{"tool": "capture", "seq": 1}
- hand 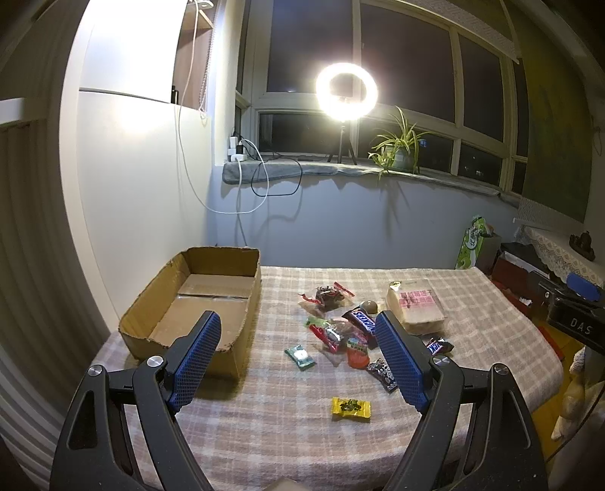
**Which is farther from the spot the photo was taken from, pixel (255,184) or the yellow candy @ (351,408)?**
Pixel (255,184)

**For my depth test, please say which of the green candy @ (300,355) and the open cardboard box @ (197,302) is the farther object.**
The open cardboard box

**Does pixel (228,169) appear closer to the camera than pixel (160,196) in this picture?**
No

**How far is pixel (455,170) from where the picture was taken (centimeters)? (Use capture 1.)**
149.2 centimeters

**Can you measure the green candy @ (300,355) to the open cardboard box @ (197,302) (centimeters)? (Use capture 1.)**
20.9 centimeters

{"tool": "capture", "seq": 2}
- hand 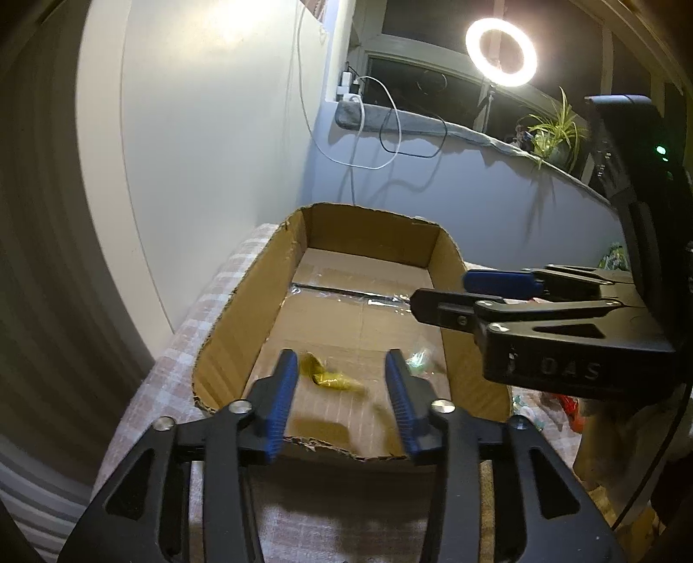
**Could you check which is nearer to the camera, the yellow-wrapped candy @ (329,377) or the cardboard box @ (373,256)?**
The yellow-wrapped candy

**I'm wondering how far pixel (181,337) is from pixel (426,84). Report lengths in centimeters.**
153.3 centimeters

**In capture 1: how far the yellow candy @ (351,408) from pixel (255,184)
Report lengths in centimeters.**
78.7 centimeters

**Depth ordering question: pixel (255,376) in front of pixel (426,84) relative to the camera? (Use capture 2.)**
Yes

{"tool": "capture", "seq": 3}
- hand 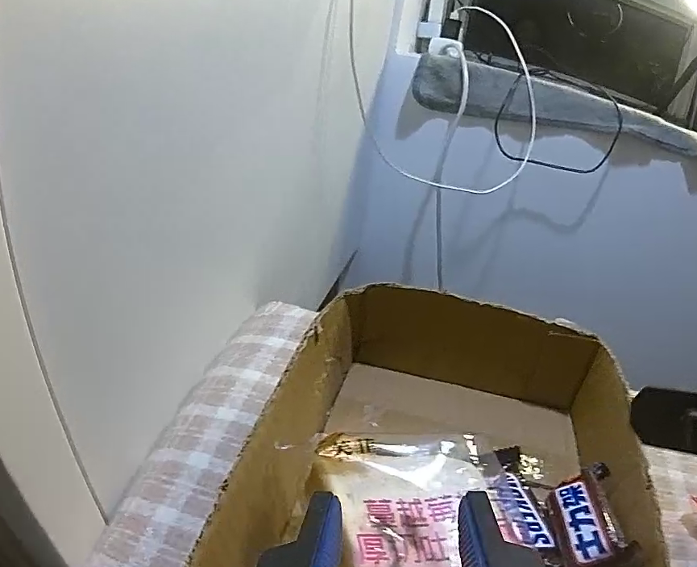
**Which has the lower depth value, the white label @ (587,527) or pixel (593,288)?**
The white label @ (587,527)

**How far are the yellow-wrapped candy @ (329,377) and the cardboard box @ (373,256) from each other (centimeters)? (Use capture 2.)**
18.0 centimeters

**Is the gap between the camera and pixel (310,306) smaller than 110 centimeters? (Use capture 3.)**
Yes

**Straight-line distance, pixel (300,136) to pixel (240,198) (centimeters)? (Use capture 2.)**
27.9 centimeters

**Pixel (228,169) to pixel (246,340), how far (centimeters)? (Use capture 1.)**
68.9 centimeters

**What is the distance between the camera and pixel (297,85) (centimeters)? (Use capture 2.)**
39.2 centimeters

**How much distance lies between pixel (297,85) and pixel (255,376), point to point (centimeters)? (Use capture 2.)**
49.3 centimeters

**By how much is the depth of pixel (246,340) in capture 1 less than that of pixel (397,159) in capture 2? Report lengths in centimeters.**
36.8 centimeters

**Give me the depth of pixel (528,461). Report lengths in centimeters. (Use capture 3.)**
26.3 centimeters

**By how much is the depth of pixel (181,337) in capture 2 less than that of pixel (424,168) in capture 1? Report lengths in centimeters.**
131.8 centimeters

